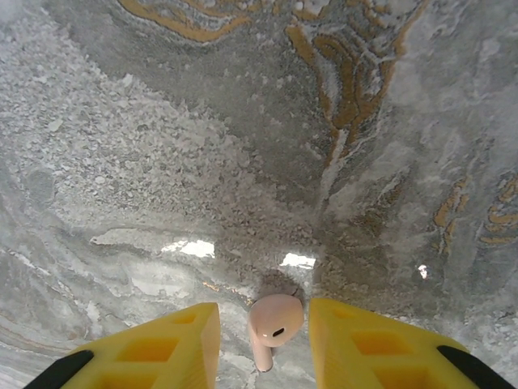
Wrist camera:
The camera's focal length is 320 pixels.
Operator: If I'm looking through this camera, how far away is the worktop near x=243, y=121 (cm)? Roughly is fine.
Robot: 8 cm
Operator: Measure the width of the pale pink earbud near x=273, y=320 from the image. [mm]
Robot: 14 mm
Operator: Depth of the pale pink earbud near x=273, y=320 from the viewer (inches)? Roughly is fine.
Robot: 4 in
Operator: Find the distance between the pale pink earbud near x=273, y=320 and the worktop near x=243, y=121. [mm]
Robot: 57 mm
